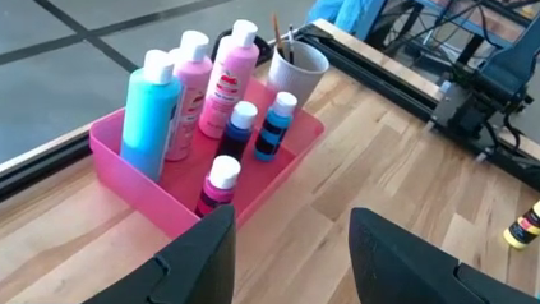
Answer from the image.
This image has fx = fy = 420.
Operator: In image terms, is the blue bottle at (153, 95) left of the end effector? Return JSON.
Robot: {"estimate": true}
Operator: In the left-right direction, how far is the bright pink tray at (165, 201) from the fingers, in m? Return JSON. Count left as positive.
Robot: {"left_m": 0.101}
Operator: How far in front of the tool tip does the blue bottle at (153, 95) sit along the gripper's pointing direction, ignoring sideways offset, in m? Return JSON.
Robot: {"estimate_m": 0.289}
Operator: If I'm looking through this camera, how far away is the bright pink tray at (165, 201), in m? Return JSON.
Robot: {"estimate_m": 0.408}
